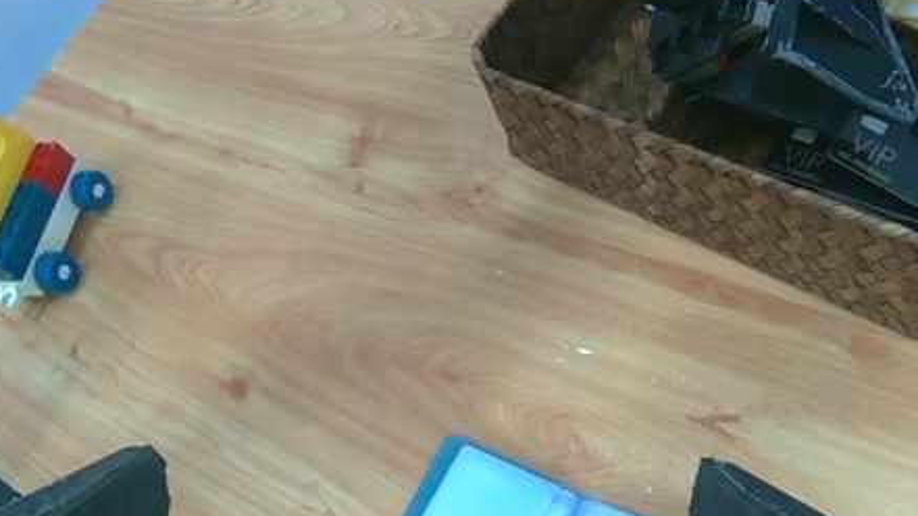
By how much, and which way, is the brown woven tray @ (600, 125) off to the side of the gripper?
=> Right by 6.8 cm.
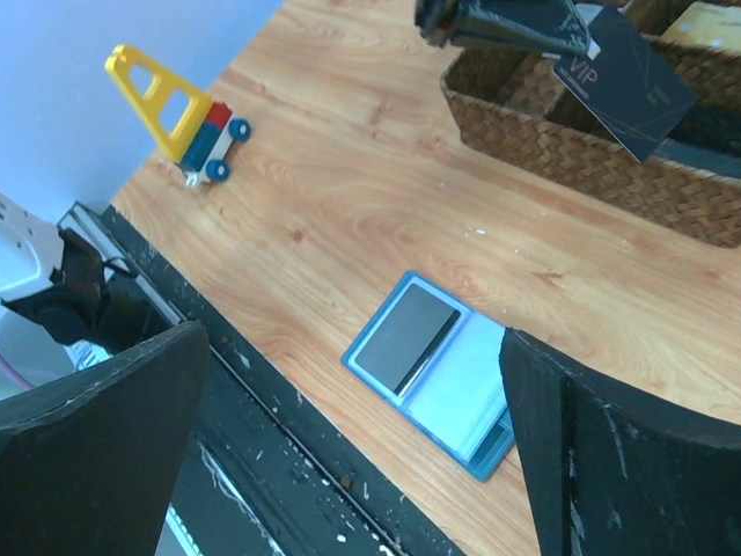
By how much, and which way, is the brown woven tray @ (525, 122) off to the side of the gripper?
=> Right by 12.5 cm.
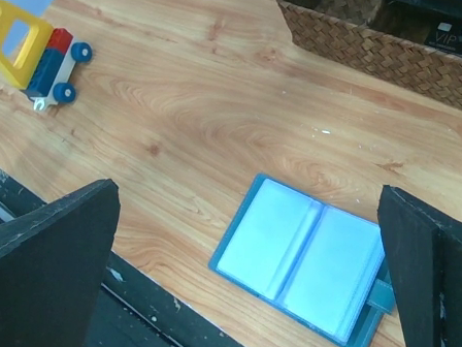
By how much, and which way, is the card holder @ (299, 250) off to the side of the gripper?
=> Right by 3.7 cm.
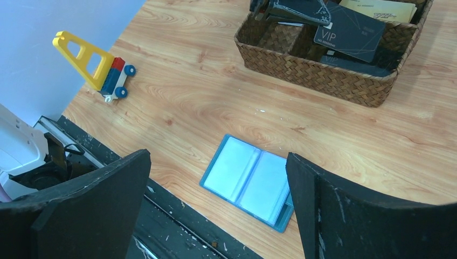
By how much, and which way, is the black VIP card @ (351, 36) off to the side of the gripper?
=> Right by 17.1 cm.
